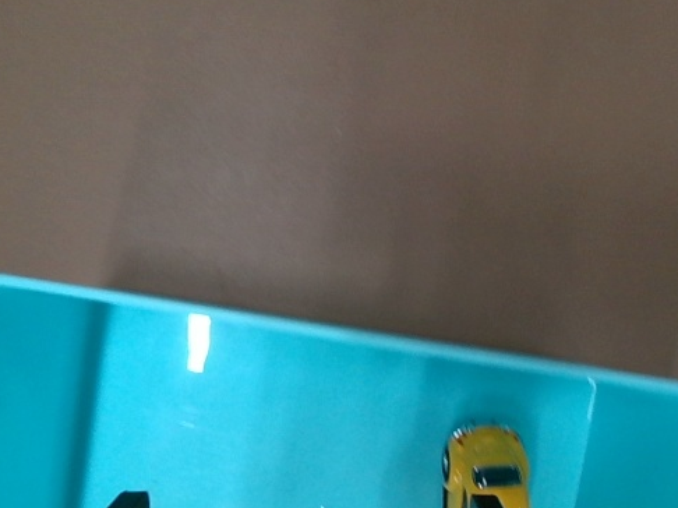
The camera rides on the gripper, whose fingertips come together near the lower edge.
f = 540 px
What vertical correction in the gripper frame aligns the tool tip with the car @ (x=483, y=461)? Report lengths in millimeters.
Go 30 mm down.
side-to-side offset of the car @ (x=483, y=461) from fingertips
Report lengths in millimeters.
It's 81 mm to the right.
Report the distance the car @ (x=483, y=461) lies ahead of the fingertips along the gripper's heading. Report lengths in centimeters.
11.1 cm.
